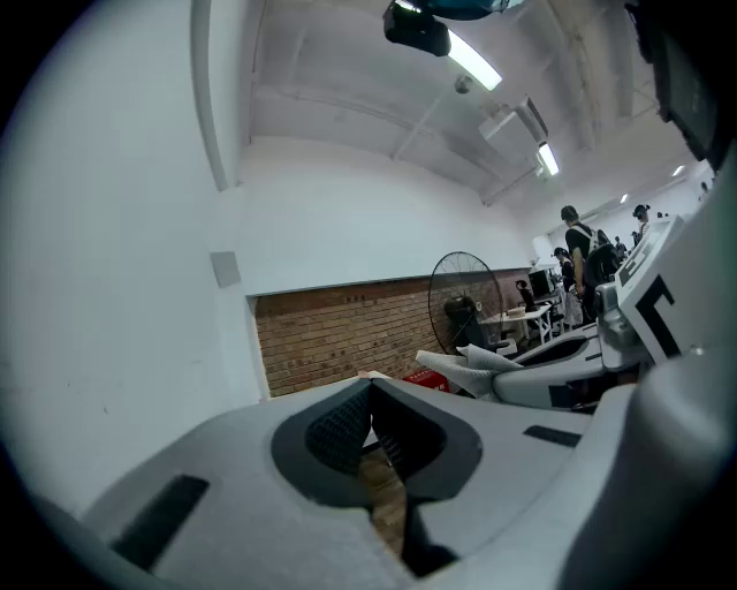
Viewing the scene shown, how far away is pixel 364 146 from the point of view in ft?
5.74

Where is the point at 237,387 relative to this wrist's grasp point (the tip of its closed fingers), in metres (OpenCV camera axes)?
(-0.767, 0.497, 0.678)

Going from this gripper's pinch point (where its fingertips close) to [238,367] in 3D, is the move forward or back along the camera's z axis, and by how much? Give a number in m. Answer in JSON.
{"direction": "forward", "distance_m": 0.714}

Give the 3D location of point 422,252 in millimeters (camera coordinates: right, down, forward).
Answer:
(541, -409, 1703)

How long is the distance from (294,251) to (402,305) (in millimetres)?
1056

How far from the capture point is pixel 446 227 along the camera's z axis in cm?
201.0

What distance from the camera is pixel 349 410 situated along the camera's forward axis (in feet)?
0.26

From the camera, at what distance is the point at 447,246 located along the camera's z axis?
1.92 m

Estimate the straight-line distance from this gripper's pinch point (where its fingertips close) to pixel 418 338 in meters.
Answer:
1.62

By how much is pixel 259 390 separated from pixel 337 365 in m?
0.58

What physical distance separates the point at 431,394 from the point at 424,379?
1450 millimetres

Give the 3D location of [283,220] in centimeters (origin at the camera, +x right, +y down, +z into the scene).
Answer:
(-64.5, -54.8, 118.1)

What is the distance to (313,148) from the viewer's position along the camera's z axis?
1.47 m

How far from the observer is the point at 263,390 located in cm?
91.1

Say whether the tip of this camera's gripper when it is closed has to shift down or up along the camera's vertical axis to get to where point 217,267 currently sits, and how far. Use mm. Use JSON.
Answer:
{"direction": "up", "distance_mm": 198}

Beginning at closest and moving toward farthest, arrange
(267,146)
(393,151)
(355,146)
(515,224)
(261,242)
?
1. (261,242)
2. (267,146)
3. (355,146)
4. (393,151)
5. (515,224)

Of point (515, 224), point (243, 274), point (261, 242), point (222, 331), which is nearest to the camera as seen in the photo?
point (222, 331)

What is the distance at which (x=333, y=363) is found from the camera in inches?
49.04

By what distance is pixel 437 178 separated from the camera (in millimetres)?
2298

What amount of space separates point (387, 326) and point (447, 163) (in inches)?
103.01

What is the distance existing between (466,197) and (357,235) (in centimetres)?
244.5

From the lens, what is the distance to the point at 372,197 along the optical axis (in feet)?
5.27

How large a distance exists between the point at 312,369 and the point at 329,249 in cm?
90.9

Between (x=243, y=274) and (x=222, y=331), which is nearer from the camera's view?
(x=222, y=331)

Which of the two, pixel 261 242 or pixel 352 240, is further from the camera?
pixel 352 240

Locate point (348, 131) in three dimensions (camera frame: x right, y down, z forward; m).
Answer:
(-0.231, -1.798, 1.513)

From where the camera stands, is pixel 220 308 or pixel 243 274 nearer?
pixel 220 308
